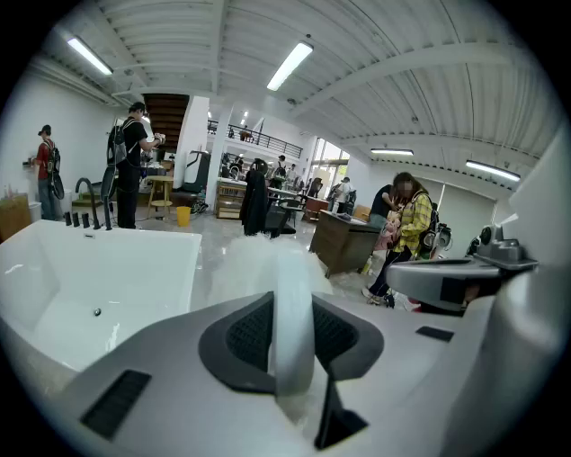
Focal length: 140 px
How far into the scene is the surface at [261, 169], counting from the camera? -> 126.2 centimeters
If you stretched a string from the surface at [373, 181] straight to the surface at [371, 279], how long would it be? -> 414.1 centimeters
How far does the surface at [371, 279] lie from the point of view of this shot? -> 171.5 centimeters
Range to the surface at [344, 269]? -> 151.5 centimeters
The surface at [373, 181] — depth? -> 435.8 centimeters
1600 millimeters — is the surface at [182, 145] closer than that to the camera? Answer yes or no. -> no
